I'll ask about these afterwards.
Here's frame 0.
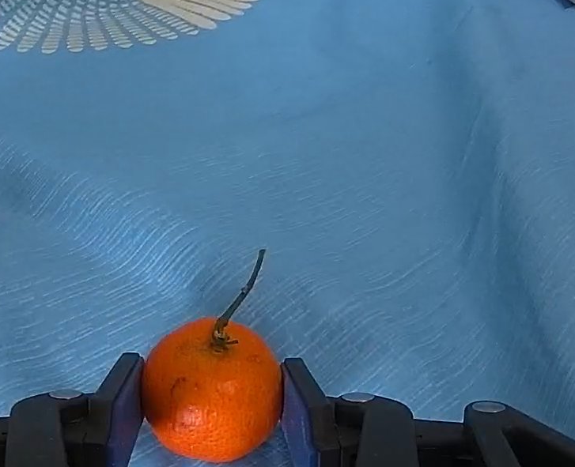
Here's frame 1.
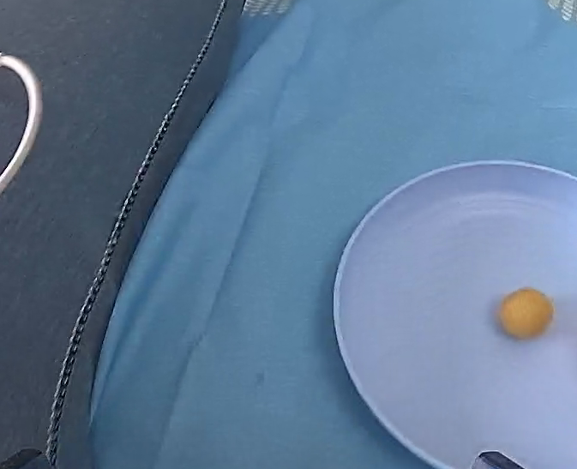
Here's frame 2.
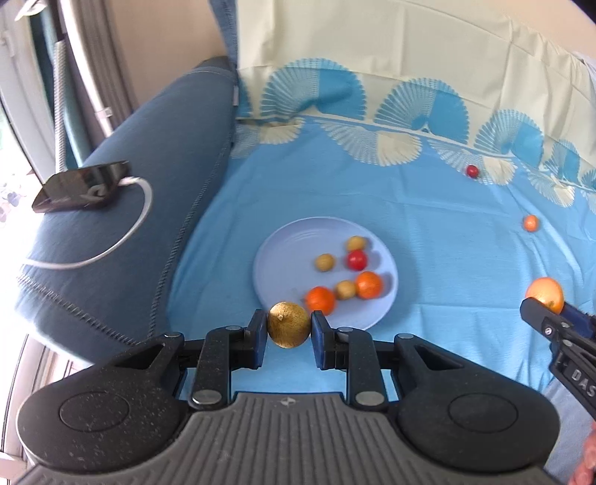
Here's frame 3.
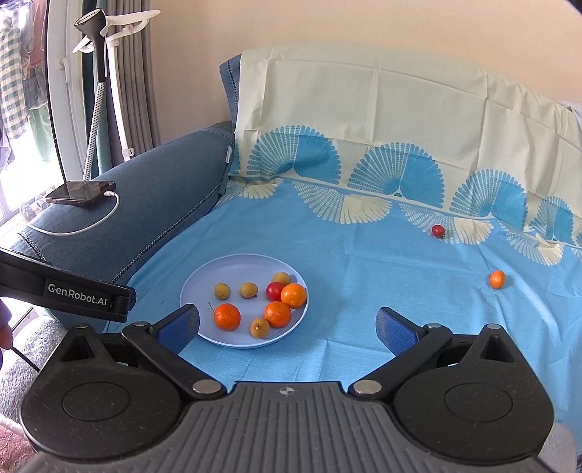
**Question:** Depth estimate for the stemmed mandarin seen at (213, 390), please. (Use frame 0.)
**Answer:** 11.9 centimeters

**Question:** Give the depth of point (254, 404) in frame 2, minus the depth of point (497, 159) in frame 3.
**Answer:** -52.0 centimeters

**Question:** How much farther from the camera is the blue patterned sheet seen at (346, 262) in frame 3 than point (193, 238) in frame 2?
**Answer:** 8.9 centimeters

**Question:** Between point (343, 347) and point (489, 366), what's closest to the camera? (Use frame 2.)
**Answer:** point (343, 347)

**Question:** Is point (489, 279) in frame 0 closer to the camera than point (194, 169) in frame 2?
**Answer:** yes

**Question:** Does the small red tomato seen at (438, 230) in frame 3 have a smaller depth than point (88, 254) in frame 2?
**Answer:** no

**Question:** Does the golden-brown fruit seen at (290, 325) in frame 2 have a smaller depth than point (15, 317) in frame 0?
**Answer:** yes

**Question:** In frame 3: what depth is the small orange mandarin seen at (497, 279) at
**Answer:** 42.9 centimeters

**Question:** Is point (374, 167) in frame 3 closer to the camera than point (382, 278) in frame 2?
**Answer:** no

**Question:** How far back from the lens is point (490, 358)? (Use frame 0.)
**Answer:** 17.6 centimeters

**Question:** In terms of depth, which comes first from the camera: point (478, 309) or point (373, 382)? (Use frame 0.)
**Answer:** point (373, 382)

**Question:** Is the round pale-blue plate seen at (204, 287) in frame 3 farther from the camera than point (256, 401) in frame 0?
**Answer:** yes

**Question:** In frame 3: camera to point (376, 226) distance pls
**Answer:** 61.9 centimeters

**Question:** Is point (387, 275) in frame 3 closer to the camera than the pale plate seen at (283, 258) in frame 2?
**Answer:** no

